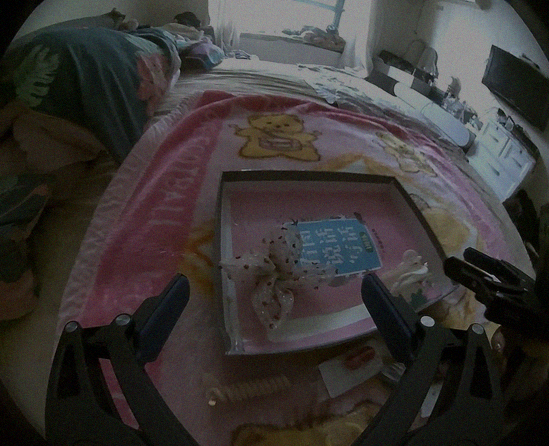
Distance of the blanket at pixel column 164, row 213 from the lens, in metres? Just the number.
0.264
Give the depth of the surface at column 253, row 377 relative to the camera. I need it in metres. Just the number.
0.152
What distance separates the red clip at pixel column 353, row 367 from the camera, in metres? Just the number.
0.156
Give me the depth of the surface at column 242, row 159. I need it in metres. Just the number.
0.362
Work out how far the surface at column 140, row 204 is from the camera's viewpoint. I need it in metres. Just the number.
0.267
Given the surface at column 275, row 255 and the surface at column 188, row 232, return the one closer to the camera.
surface at column 275, row 255
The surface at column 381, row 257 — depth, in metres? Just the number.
0.258
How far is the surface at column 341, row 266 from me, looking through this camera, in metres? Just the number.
0.243
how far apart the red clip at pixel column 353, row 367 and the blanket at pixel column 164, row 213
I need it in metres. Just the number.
0.294
